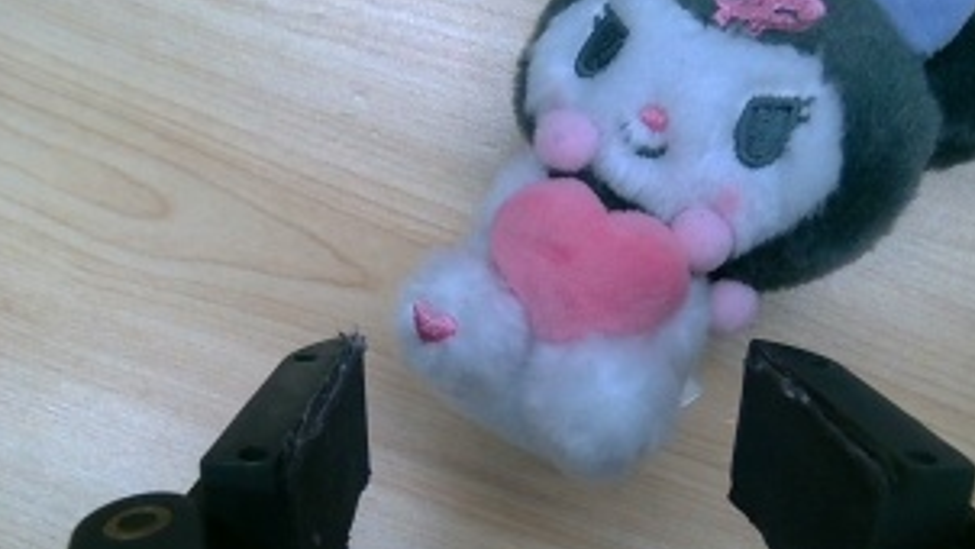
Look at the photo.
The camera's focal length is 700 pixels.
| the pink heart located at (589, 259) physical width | 24 mm. |
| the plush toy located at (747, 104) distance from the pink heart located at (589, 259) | 36 mm. |
